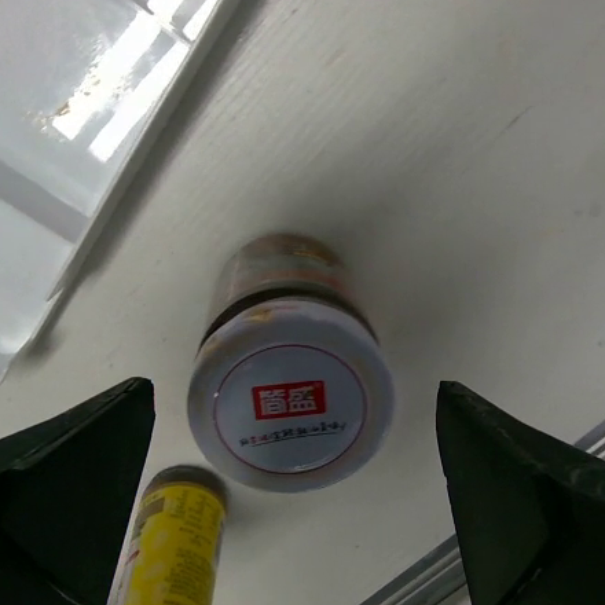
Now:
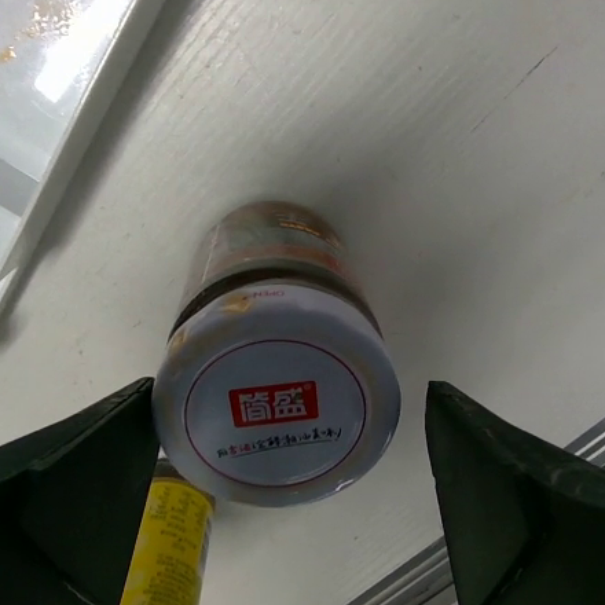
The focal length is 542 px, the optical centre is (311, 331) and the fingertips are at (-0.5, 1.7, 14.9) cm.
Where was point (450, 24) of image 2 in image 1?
[441, 84]
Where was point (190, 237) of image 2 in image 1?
[212, 264]
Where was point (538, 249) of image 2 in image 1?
[521, 278]
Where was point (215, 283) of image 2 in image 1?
[239, 301]
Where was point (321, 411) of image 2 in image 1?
[328, 407]
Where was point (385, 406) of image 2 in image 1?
[382, 403]
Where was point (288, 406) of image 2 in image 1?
[300, 401]
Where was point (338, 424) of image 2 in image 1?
[343, 418]
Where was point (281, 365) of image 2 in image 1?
[295, 366]
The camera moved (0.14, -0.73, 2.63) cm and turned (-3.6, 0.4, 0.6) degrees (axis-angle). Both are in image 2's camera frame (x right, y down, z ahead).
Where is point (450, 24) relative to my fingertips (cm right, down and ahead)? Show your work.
In image 1: (441, 84)
Lens distortion: small, but the point shifts too little to triangulate reliably
Depth ≈ 18.0 cm
Right of the camera = (x − centre x) × depth ÷ focal length = (450 − 311) × 18.0 ÷ 542 = 4.6 cm
Down from the camera = (y − centre y) × depth ÷ focal length = (24 − 331) × 18.0 ÷ 542 = -10.2 cm
Offset = (right, down, depth) − fingertips = (4.6, -10.2, 18.0) − (-0.5, 1.7, 14.9) = (5.1, -11.9, 3.1) cm
Between the fingers? no
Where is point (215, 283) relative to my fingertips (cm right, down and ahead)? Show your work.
In image 1: (239, 301)
Lens distortion: small
With the camera's turn undone = (239, 301) rotated by (3.6, -0.4, -0.6) degrees = (234, 267)
Shift in x = 234 − 215 = 19 px
Pixels from centre = 234 − 311 = -77 px
Depth = (focal length × move right − pixels from centre × move ahead) ÷ shift = (542 × 0.14 − (-77) × 2.63) ÷ 19 = (75.88 − (-202.51)) ÷ 19 = 278.39 ÷ 19 = 14.7 cm
Right of the camera = (x − centre x) × depth ÷ focal length = (215 − 311) × 14.7 ÷ 542 = -2.6 cm
Down from the camera = (y − centre y) × depth ÷ focal length = (283 − 331) × 14.7 ÷ 542 = -1.3 cm
Offset = (right, down, depth) − fingertips = (-2.6, -1.3, 14.7) − (-0.5, 1.7, 14.9) = (-2.1, -3.0, -0.2) cm
Between the fingers? no
